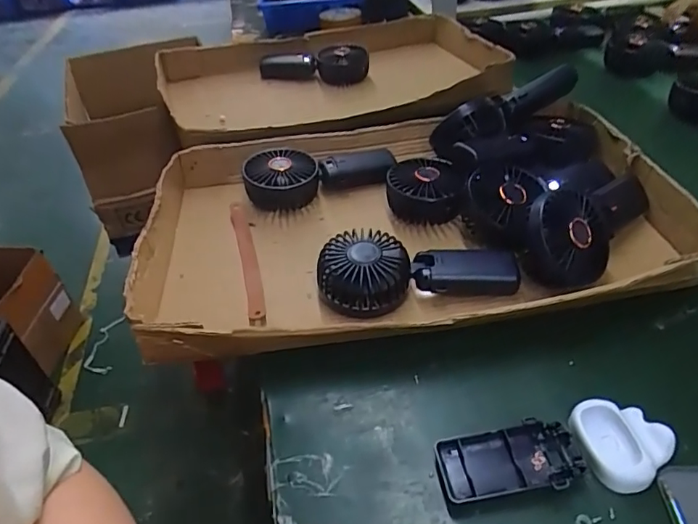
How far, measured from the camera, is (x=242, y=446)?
1154 mm

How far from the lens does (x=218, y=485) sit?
113.5cm

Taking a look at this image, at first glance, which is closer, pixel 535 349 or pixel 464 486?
pixel 464 486

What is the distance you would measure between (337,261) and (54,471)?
0.883ft

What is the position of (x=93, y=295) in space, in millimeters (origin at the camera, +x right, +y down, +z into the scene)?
(-775, 100, 1533)

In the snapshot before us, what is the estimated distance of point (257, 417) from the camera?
45.43 inches

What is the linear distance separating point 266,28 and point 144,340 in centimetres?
94.9

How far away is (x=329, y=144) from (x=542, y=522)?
1.576 feet

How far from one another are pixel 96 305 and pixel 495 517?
1.479 metres

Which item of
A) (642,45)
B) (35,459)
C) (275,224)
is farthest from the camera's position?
(642,45)

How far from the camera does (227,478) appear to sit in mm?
1135

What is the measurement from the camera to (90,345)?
1399 mm

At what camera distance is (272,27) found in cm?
115.2

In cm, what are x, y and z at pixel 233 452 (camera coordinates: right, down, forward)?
(-26.6, 43.8, 115.9)

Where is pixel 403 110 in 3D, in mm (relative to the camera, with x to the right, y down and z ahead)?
(77, -211, 705)

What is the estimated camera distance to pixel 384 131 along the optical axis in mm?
647

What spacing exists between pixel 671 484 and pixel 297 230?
40.6cm

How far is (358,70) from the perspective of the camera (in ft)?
2.867

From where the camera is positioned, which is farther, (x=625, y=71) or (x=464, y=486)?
(x=625, y=71)

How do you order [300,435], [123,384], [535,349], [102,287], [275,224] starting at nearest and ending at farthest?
[300,435] → [535,349] → [275,224] → [123,384] → [102,287]

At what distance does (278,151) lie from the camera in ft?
1.996

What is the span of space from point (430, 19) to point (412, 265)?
642 millimetres
